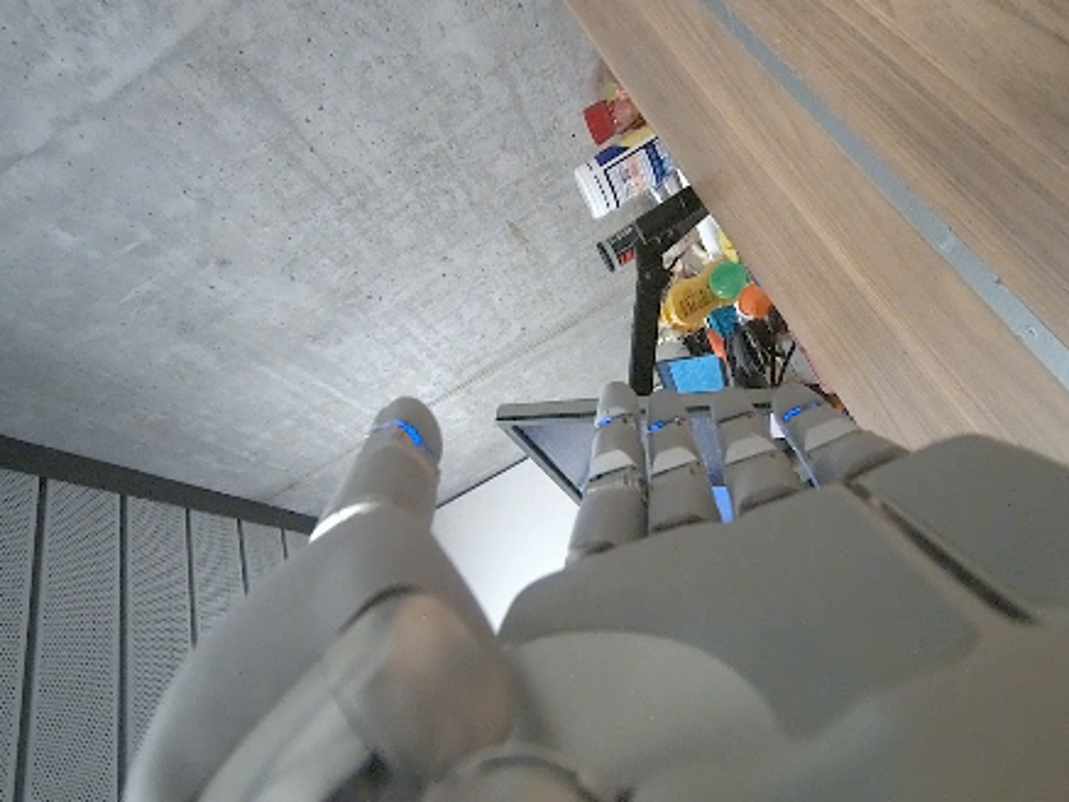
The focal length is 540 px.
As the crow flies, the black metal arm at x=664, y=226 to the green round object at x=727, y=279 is 38 centimetres.
